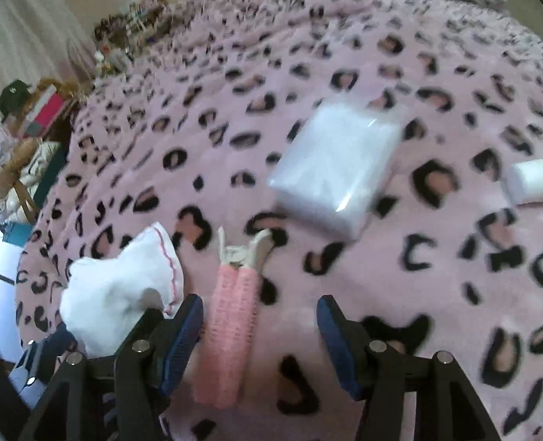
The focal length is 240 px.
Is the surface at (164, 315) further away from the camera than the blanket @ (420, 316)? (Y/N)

Y

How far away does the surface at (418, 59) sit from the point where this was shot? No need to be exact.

180 mm

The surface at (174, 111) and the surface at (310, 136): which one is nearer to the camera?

The surface at (310, 136)

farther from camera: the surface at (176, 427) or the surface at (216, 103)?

The surface at (216, 103)

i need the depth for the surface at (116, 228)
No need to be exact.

209 mm

